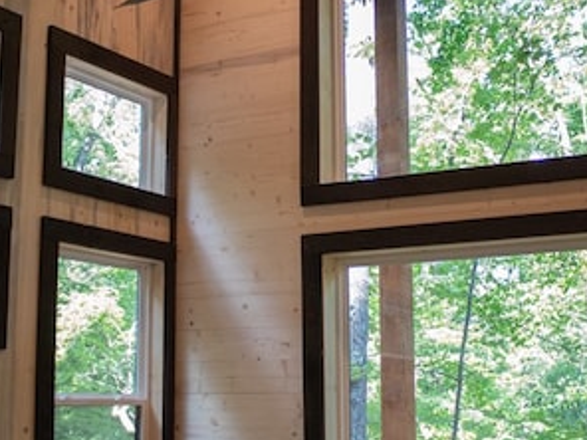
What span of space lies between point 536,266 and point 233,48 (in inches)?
77.8

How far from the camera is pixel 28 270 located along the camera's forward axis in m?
4.76

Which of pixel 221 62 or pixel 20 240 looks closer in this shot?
pixel 20 240

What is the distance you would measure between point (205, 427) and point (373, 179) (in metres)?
1.50

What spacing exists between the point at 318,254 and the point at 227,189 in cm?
65

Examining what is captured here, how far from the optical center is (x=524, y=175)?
4.84 metres

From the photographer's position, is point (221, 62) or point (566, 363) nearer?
point (566, 363)

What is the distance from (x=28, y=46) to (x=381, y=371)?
2.24 metres

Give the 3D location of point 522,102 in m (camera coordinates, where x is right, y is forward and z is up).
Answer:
(1.07, 5.05, 0.55)

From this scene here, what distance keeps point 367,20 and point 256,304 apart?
1.56 meters

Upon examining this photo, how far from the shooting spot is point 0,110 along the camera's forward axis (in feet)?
15.5

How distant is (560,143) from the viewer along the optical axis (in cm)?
489

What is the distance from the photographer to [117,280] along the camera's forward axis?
5.41 m

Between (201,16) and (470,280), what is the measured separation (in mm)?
2067

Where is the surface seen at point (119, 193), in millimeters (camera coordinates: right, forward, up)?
(-853, 5324, 132)

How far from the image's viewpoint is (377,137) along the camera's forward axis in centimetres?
539

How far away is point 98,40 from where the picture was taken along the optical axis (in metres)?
5.31

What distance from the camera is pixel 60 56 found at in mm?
5038

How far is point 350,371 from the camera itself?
527 cm

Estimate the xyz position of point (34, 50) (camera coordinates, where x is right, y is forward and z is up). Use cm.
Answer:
(-118, 493, 77)
